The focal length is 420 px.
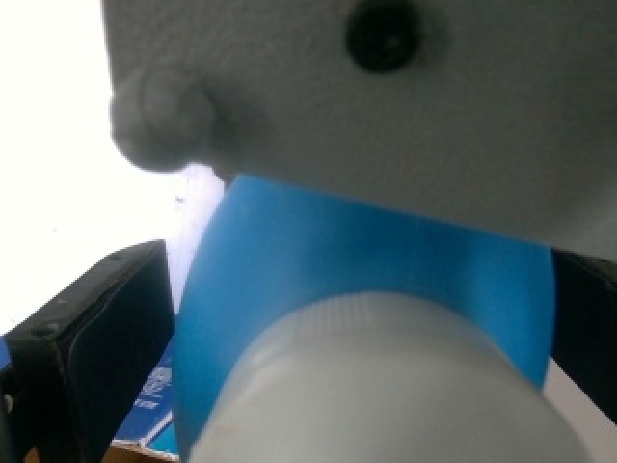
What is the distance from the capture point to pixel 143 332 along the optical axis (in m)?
0.09

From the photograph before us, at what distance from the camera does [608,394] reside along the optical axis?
0.249 feet

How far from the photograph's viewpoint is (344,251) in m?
0.08

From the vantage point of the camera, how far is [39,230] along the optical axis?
1.206 feet

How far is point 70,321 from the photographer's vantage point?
2.59 inches

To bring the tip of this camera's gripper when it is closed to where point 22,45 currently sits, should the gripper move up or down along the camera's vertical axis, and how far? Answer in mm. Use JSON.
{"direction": "up", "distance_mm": 158}

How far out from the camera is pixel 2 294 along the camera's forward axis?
382mm

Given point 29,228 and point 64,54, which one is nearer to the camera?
point 64,54

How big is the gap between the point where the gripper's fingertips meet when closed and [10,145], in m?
0.37

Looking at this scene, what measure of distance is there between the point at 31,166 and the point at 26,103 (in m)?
0.05

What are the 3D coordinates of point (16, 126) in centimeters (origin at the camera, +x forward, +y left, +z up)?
(35.1, 24.6, 8.8)

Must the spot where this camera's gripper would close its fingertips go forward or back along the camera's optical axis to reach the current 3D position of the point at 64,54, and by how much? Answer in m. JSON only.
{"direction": "forward", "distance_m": 0.223}

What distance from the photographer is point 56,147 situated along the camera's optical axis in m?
0.35

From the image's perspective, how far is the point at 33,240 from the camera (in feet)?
1.21

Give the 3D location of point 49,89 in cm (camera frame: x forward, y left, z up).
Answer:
(34.3, 21.3, 11.7)

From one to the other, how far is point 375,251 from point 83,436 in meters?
0.06

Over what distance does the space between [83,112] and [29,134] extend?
52 mm

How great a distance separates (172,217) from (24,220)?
13.5cm

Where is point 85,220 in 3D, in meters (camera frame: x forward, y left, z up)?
(0.363, 0.193, 0.009)

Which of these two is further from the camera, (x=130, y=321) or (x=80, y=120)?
(x=80, y=120)

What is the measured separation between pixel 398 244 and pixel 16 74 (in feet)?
1.27

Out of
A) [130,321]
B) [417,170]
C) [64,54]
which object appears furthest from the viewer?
[64,54]

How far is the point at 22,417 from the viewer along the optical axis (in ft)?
0.20

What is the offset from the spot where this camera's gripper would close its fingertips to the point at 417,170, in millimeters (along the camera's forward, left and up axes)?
(-61, -3, 15)

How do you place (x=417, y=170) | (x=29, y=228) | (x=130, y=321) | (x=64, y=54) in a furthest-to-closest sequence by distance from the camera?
1. (x=29, y=228)
2. (x=64, y=54)
3. (x=130, y=321)
4. (x=417, y=170)

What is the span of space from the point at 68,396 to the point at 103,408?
11 millimetres
